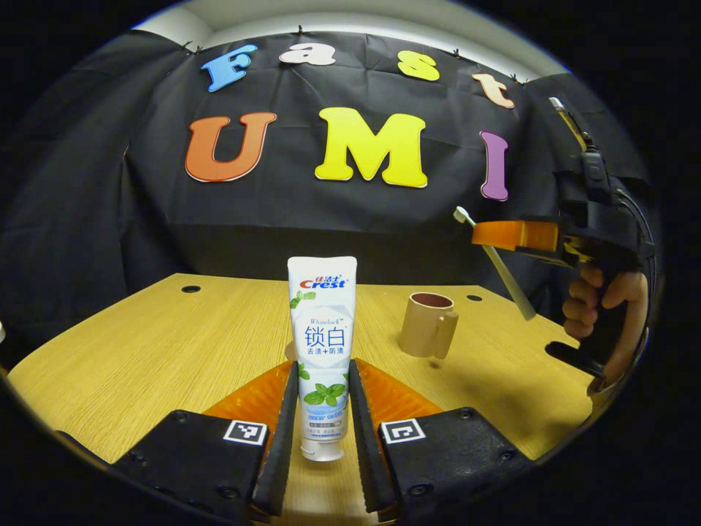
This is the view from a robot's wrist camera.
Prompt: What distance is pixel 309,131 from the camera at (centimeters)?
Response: about 60.1 centimeters

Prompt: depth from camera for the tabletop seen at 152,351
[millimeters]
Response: about 215 millimeters

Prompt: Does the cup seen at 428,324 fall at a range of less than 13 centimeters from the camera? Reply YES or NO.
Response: NO

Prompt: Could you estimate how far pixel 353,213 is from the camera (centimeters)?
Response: about 66.6 centimeters

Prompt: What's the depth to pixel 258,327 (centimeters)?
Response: about 36.0 centimeters

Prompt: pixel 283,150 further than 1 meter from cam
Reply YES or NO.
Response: NO

